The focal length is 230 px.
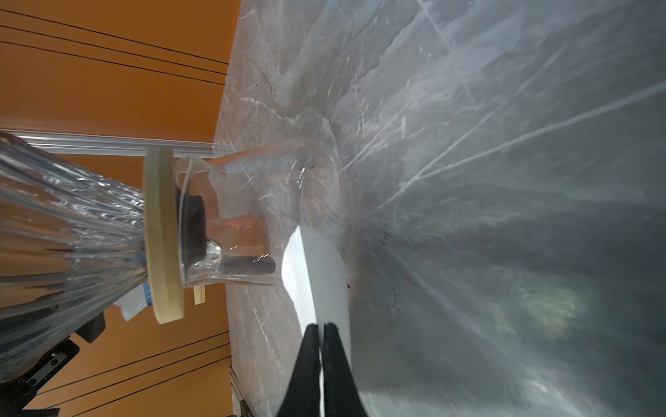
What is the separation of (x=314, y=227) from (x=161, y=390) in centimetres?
83.8

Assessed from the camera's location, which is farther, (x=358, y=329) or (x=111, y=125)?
(x=111, y=125)

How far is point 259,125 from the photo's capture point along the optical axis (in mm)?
359

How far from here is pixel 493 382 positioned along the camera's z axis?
0.098 metres

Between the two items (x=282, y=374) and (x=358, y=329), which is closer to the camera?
(x=358, y=329)

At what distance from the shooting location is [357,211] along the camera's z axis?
0.169m

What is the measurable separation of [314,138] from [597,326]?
19.5 centimetres

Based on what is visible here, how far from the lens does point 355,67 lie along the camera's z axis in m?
0.163

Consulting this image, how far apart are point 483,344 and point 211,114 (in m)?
0.841

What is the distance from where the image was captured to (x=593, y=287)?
0.073 metres

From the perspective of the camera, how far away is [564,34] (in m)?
0.075

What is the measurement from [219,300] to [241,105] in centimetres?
62.5

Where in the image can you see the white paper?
(324,281)

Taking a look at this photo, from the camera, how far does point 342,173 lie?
17.8cm

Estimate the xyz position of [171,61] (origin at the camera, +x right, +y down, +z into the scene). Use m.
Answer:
(-0.358, -0.307, 0.547)

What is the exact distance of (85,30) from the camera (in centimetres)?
44.9

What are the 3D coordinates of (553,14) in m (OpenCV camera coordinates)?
(0.076, -0.058, 0.077)

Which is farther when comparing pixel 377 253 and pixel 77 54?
pixel 77 54
